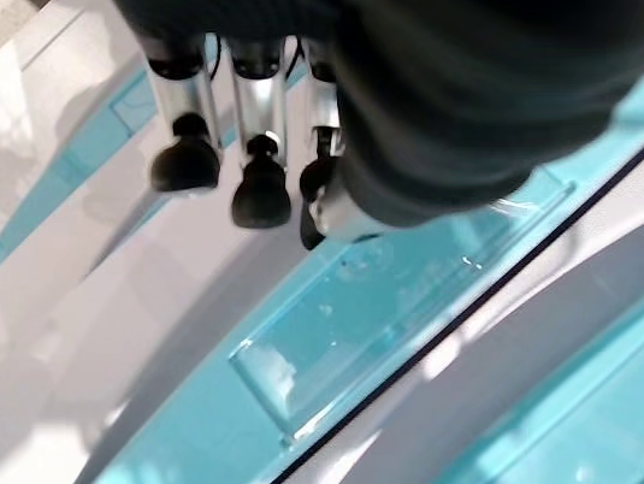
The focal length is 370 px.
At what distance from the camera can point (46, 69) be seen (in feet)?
1.257

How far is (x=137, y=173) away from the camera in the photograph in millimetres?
275

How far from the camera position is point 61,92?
35.7cm

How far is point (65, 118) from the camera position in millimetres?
337
